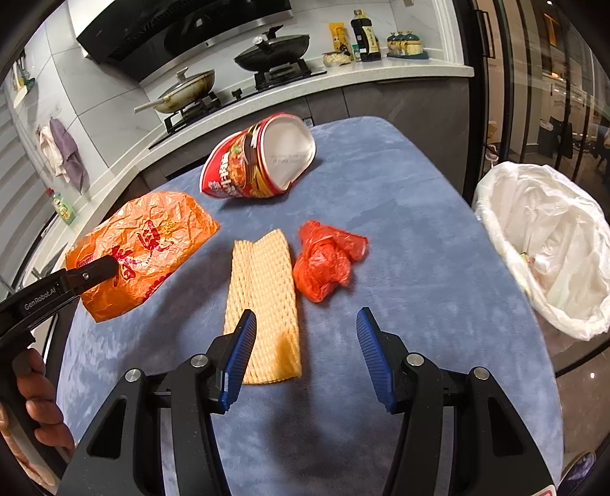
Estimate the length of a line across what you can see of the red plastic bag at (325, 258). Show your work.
Actual span ≈ 5.8 cm
Edges: (312, 301), (336, 228)
Span in pixels = sqrt((336 - 312)^2 + (301 - 228)^2) = 77 px
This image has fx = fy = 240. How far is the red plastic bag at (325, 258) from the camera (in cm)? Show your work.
Distance from the camera = focal length * actual span / span in pixels = 240 * 5.8 / 77 = 18.1 cm
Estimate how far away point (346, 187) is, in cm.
27.5
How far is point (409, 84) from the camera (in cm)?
57.2
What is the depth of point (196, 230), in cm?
18.6
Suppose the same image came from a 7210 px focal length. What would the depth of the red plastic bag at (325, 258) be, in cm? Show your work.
Distance from the camera = focal length * actual span / span in pixels = 7210 * 5.8 / 77 = 543.1 cm
